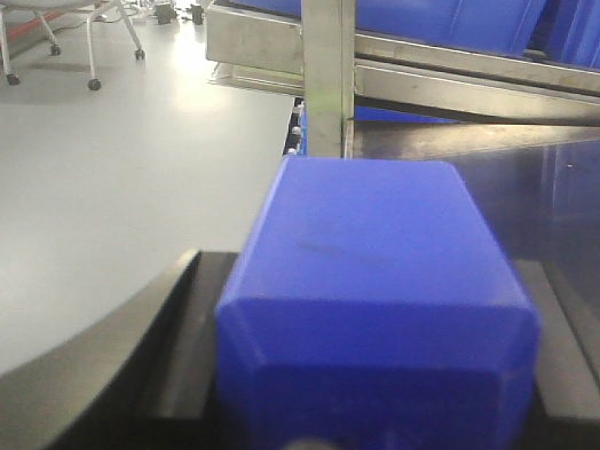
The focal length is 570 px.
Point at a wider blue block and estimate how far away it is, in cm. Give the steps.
Location: (378, 321)
Opposite edges: (216, 315), (536, 315)
Span in pixels = 536 - 216 = 320 px
Actual span ≈ 4.1 cm
Depth = focal length × actual span / span in pixels = 570 × 4.1 / 320 = 7.3 cm
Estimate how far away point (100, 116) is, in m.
2.231
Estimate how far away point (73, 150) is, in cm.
197.6
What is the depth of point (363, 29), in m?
0.807
